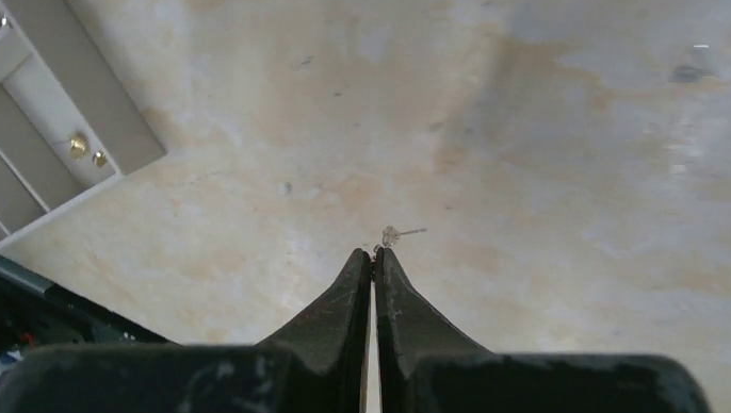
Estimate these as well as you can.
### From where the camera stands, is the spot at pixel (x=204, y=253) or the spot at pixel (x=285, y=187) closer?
the spot at pixel (x=285, y=187)

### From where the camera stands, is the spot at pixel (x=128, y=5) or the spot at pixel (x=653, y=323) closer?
the spot at pixel (x=653, y=323)

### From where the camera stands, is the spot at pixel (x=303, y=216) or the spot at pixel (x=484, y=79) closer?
the spot at pixel (x=484, y=79)

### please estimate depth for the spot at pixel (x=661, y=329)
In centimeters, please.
18.4 cm

